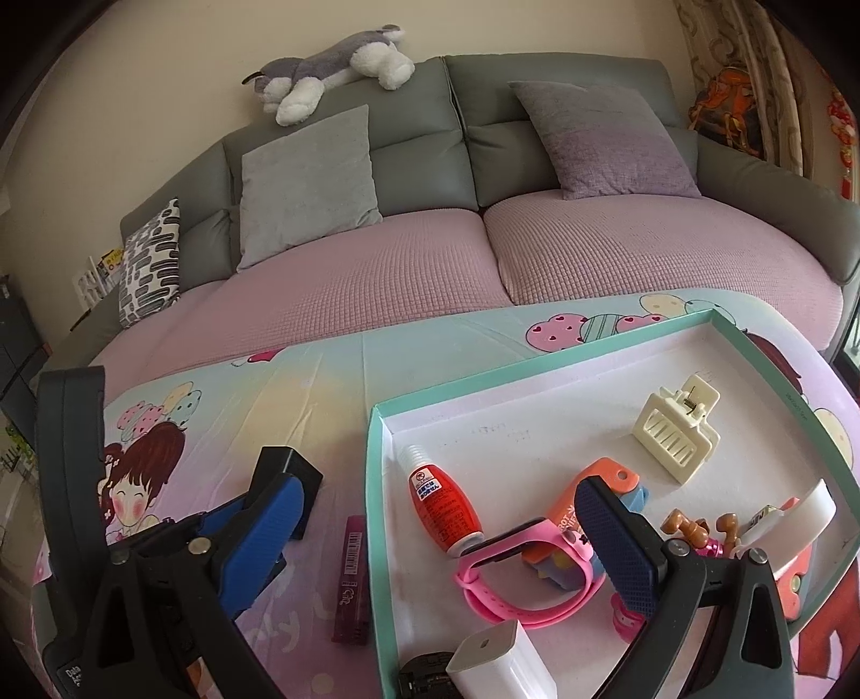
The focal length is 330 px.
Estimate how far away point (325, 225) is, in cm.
68.0
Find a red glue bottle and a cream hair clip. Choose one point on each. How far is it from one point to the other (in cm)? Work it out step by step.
Red glue bottle: pixel (441, 508), depth ~ 16.3 cm
Cream hair clip: pixel (674, 433), depth ~ 15.2 cm
Difference in the image plane ~ 13.9 cm
Depth difference = 16.3 - 15.2 = 1.1 cm
Straight-line distance = sqrt(difference in the image plane**2 + depth difference**2) = sqrt(13.9**2 + 1.1**2) = 13.9 cm
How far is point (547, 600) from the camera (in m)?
0.129
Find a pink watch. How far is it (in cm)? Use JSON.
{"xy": [510, 578], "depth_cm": 14.2}
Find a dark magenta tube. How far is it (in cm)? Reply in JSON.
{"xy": [352, 578], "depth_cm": 15.3}
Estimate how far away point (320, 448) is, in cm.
23.7
